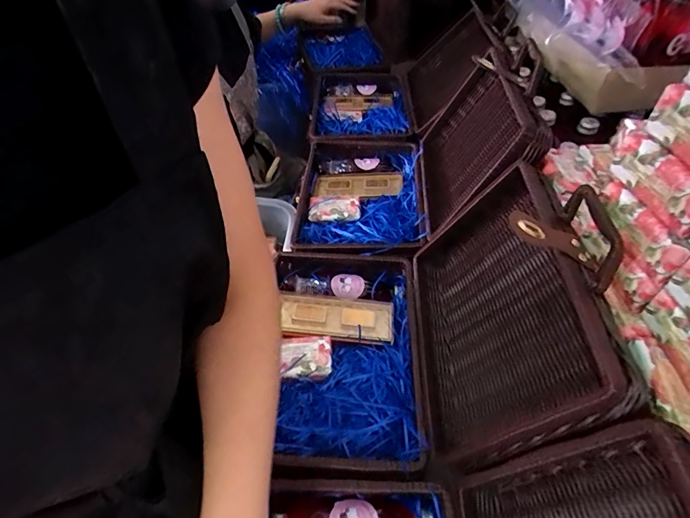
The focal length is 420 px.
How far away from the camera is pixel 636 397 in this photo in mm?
310

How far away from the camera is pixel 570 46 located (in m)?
0.730

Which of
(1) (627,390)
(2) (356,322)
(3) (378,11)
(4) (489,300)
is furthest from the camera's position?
(3) (378,11)

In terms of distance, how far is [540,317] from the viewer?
43.9 cm

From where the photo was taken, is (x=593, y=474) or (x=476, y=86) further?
(x=476, y=86)

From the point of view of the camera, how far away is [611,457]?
1.095 ft

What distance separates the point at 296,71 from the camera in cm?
119.8

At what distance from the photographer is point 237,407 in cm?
31.4

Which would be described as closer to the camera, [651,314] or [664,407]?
[664,407]

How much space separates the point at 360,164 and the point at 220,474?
63.5cm

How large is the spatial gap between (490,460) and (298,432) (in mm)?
208

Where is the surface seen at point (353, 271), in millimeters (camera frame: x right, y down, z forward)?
(13, 19, 642)

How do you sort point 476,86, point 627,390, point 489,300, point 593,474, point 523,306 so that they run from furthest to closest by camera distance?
1. point 476,86
2. point 489,300
3. point 523,306
4. point 593,474
5. point 627,390

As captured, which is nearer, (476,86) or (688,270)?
(688,270)

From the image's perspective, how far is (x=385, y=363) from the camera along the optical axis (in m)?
0.526

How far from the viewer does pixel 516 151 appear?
1.780 ft

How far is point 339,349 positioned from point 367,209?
27.7 cm

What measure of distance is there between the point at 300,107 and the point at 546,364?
40.81 inches

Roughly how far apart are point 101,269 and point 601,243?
0.423 m

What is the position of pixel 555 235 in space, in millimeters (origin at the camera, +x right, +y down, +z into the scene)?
(198, -22, 392)

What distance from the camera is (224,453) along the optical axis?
1.037 ft

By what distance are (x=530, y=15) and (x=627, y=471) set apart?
819 mm

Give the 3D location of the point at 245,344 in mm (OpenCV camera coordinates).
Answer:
(-76, 66, 321)
